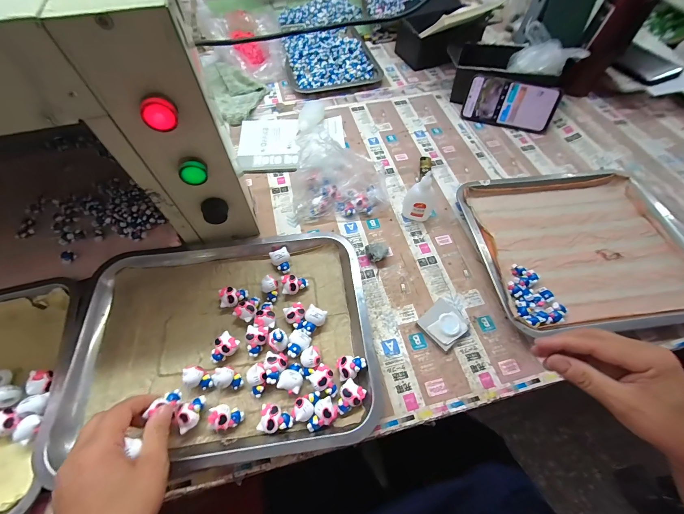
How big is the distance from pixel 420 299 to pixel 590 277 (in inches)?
9.73

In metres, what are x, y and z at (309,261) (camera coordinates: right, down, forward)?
(-0.048, 0.006, 0.419)

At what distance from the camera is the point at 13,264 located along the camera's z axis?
397 millimetres

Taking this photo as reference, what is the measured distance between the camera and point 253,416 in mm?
316

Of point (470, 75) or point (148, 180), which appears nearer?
point (148, 180)

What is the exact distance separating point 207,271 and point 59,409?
0.670ft

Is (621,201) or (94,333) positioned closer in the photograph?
(94,333)

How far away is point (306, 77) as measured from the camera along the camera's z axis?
0.63m

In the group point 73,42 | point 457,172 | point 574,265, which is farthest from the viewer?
point 457,172

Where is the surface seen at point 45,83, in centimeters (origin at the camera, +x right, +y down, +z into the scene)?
(-22.5, -13.1, 21.8)

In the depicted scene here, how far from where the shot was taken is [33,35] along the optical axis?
19.6 cm

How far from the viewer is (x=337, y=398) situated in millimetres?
322

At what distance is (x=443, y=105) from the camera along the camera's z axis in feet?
1.97

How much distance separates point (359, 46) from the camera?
673 mm

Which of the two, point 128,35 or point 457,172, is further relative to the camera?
point 457,172

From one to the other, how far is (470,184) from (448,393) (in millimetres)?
321

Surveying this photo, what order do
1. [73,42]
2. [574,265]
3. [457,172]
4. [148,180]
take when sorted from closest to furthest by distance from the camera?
[73,42]
[148,180]
[574,265]
[457,172]

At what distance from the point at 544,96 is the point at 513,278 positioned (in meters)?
0.36

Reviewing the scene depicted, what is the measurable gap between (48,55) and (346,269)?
13.16 inches

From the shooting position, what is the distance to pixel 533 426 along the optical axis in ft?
2.98

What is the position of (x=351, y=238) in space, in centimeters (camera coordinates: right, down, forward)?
(1.4, -2.8, 44.6)

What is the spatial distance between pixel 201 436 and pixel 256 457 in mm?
68

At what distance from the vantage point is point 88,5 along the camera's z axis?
197 millimetres
